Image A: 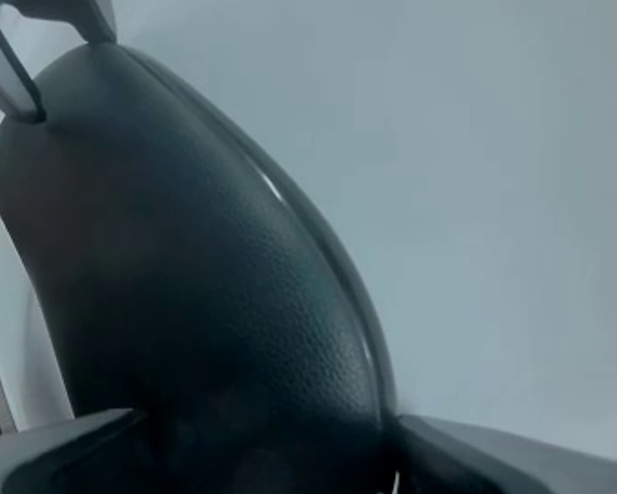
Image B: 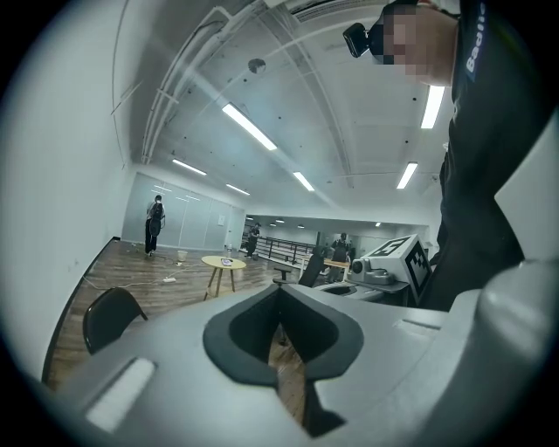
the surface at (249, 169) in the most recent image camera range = 474.3 cm.
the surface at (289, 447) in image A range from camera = 8.1 cm.
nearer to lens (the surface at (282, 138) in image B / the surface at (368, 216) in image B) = The surface at (282, 138) in image B.
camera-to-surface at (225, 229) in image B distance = 588.9 cm.
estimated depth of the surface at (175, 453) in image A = 8.3 cm.
